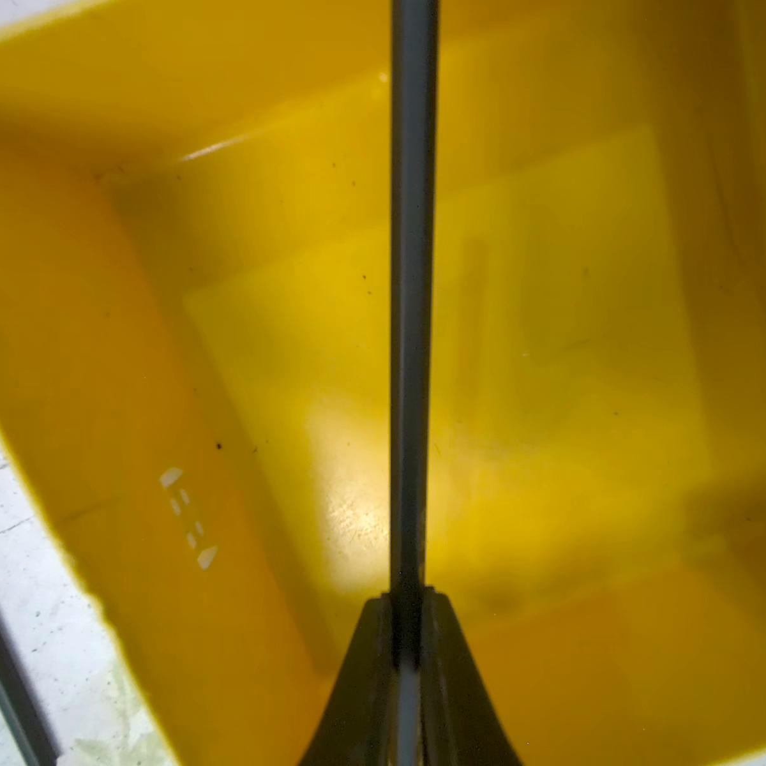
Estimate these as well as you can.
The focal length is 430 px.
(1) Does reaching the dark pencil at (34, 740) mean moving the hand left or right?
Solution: left
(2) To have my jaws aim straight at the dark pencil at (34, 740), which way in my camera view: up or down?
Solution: down
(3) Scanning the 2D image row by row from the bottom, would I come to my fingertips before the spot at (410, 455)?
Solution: yes
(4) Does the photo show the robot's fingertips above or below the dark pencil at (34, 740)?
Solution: above
